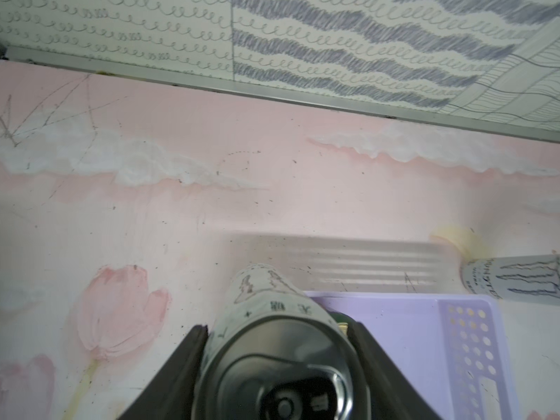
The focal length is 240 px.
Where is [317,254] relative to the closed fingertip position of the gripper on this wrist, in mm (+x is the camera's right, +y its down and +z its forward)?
(60, 16, 271)

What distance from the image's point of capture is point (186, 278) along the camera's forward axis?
1.080ft

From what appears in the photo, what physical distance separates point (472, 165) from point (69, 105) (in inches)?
27.77

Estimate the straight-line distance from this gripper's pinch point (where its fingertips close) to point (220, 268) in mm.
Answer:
259

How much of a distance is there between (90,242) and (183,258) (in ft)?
0.410

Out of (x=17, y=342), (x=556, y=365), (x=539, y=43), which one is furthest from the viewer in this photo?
(x=556, y=365)

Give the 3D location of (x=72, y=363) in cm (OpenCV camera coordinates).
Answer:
(-25.3, 17.5, 28.8)

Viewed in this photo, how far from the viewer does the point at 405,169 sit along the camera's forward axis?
1.405 feet

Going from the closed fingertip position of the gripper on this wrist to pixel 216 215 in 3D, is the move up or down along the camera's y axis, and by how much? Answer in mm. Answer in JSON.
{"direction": "up", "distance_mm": 40}

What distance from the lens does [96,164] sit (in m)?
0.344

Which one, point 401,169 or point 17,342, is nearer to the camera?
point 17,342

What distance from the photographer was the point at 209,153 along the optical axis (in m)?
0.376

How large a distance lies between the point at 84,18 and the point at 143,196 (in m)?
0.257

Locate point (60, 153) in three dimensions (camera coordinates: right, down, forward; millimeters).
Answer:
(-323, -78, 340)

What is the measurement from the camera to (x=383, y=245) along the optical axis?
0.388 m

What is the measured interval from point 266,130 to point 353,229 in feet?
0.697

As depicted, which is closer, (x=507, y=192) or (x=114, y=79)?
(x=114, y=79)

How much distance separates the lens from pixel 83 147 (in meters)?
0.347

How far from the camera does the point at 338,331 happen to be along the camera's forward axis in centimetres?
7.4

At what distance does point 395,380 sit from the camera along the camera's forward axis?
6.3 centimetres

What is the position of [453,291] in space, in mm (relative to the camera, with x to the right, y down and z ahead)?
(281, 123, 389)

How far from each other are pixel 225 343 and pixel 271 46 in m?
0.402

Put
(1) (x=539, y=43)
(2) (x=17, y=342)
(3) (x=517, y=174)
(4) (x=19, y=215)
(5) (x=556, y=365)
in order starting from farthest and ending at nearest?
1. (3) (x=517, y=174)
2. (5) (x=556, y=365)
3. (1) (x=539, y=43)
4. (4) (x=19, y=215)
5. (2) (x=17, y=342)

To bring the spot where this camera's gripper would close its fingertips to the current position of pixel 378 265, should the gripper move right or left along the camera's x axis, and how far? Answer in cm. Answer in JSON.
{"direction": "right", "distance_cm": 15.7}

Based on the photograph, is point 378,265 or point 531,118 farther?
point 531,118

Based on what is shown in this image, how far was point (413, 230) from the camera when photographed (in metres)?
0.402

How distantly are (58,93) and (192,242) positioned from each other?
306 millimetres
